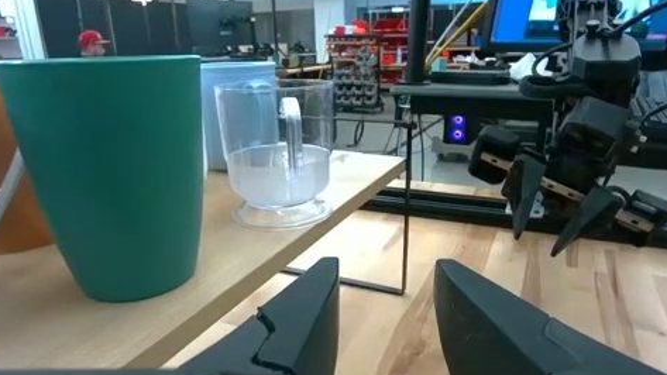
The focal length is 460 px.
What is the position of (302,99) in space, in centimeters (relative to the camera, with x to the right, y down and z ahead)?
(-1.8, -5.0, 26.5)

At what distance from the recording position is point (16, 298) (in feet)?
0.676

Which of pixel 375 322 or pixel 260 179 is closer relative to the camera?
pixel 260 179

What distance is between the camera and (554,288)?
47.6 centimetres

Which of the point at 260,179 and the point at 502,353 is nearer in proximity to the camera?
the point at 502,353

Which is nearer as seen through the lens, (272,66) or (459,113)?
(272,66)

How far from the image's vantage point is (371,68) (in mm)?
5000

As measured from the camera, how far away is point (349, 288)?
0.491 metres

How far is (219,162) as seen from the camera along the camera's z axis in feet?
1.308

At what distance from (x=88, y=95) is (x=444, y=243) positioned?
0.506m

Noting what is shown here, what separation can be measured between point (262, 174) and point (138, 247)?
0.312ft

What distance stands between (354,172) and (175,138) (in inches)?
8.91

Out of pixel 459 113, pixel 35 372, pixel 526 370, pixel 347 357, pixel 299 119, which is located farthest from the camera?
pixel 459 113

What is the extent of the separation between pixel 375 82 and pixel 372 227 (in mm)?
4575

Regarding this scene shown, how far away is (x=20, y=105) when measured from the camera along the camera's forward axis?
0.548 feet

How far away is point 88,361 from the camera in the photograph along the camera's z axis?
162 millimetres

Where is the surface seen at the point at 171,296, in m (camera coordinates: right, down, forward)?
(-0.072, 0.049, 0.204)

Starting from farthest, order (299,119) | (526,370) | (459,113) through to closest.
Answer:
(459,113), (299,119), (526,370)

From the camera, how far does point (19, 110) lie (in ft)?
0.552

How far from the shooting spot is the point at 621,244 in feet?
1.865

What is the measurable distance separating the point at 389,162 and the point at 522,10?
658mm

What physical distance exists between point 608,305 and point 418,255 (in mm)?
211

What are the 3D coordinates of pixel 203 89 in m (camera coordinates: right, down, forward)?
(-0.104, -0.078, 0.371)
